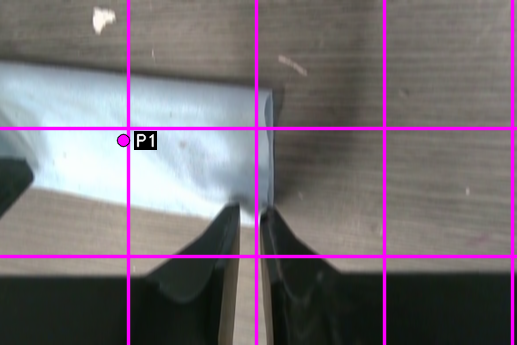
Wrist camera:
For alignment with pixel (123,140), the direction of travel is left.
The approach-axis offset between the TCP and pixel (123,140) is 0.9 in.
